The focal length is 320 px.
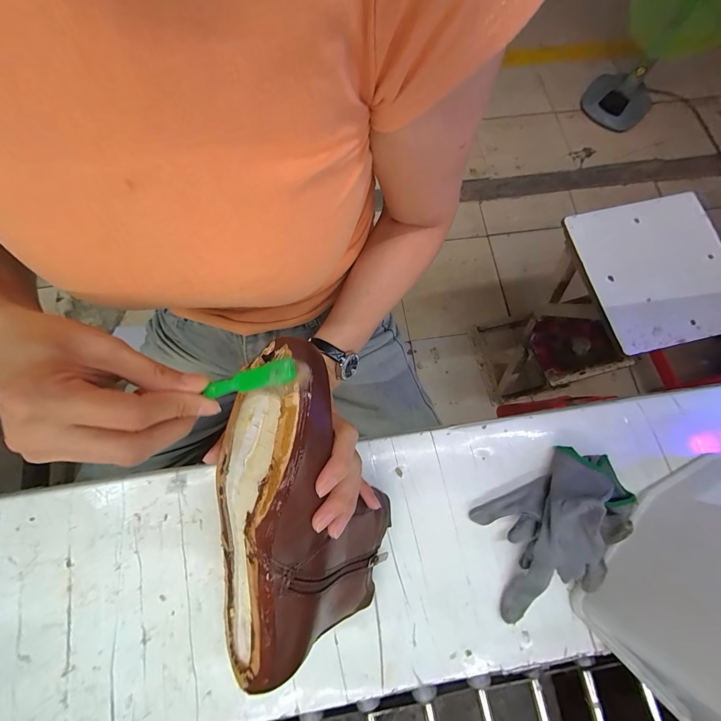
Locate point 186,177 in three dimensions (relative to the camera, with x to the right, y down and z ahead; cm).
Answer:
(-8.7, -9.1, 15.9)

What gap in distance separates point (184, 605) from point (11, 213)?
1.148ft

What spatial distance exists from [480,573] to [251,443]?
0.922 ft

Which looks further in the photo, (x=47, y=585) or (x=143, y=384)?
(x=47, y=585)

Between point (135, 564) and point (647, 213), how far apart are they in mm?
1038

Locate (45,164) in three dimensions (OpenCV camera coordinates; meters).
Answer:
(-0.154, -0.096, 0.156)

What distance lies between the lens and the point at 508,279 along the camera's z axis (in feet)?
4.58

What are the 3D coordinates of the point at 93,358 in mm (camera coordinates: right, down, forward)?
(-148, -1, 177)

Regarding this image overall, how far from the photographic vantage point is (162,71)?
128 mm

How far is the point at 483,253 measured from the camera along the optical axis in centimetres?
132.1

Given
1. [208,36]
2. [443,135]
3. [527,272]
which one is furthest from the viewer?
[527,272]

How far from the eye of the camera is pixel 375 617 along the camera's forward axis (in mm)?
316

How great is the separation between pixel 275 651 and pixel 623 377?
1.51 meters

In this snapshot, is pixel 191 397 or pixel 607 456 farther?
pixel 607 456

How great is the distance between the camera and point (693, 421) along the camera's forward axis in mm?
374

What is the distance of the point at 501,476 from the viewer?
0.35 metres

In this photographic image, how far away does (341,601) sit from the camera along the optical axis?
0.26 meters

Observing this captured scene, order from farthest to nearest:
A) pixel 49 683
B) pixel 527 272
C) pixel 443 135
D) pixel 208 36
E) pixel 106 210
pixel 527 272 → pixel 49 683 → pixel 443 135 → pixel 106 210 → pixel 208 36

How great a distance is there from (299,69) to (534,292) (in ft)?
4.54

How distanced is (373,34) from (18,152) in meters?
0.17

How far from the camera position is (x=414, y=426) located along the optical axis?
1.417ft

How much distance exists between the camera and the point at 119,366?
18.2 centimetres

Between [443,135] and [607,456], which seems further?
[607,456]
